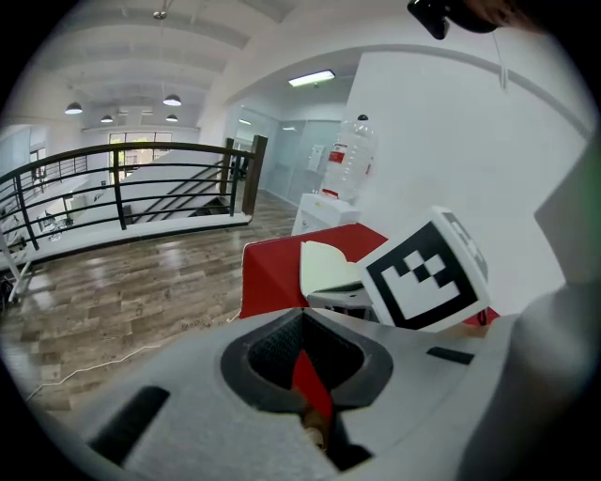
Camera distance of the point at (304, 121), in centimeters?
338.3 centimeters.
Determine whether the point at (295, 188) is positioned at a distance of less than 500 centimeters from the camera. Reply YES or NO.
YES.
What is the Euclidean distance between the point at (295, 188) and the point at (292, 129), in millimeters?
1937 millimeters.
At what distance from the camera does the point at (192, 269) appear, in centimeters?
109.2 centimeters.
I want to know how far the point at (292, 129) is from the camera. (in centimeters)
372.6 centimeters.
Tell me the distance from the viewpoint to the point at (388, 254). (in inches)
3.3 inches.
